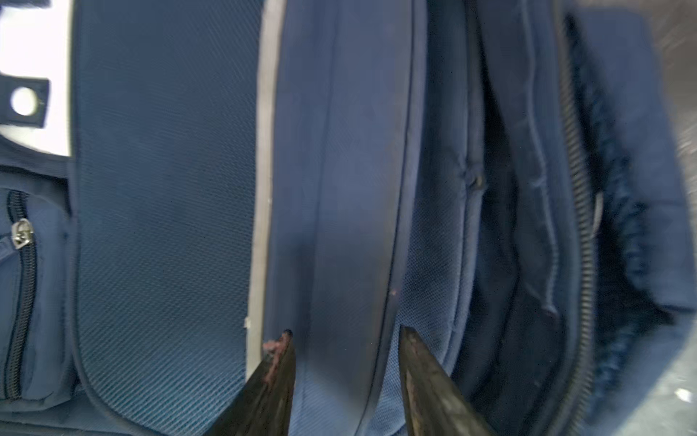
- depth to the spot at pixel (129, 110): 111 mm
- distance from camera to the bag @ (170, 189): 111 mm
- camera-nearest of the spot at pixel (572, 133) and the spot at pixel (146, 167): the spot at pixel (572, 133)
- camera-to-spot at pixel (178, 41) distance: 106 mm
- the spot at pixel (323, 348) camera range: 100 mm
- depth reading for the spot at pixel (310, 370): 101 mm
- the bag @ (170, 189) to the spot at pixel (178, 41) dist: 60 mm
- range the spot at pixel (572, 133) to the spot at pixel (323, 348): 107 mm
